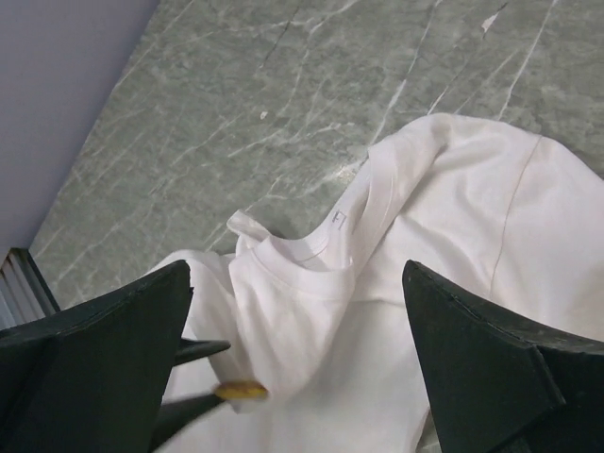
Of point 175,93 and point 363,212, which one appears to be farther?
point 175,93

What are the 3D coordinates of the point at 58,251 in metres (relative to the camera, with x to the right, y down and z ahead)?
(-0.422, 0.046, 0.619)

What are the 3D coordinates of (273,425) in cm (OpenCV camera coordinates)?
(-3.6, 20.1, 37.0)

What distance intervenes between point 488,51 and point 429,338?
31.7 centimetres

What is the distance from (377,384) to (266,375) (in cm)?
10.1

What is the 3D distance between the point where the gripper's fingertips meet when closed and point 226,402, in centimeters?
18.0

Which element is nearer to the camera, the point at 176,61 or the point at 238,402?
the point at 238,402

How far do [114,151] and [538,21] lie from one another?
579mm

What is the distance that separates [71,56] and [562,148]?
2.245 ft

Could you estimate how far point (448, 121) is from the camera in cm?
33.0

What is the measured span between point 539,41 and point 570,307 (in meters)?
0.223

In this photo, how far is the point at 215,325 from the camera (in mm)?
310

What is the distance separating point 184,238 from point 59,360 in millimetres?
422

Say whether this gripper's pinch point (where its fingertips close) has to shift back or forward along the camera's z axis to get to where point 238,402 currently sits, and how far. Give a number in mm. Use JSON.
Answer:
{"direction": "forward", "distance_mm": 135}

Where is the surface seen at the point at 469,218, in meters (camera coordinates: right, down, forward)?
(0.136, -0.005, 0.314)

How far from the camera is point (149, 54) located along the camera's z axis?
0.586 m

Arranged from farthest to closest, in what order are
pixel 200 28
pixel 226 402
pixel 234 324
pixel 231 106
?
pixel 200 28 → pixel 231 106 → pixel 234 324 → pixel 226 402

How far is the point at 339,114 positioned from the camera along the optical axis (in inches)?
15.70

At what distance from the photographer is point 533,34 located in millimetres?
318

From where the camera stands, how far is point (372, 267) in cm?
34.9

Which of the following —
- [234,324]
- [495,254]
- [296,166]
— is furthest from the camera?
[296,166]

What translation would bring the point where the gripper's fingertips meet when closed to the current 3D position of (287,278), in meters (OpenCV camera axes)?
(-0.014, 0.030, 0.182)

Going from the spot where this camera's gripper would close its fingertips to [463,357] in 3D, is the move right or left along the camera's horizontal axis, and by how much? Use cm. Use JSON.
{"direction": "right", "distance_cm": 4.3}

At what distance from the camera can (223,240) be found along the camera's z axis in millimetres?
446

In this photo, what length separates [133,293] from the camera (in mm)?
105

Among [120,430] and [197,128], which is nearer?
[120,430]

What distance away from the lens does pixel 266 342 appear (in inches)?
12.36
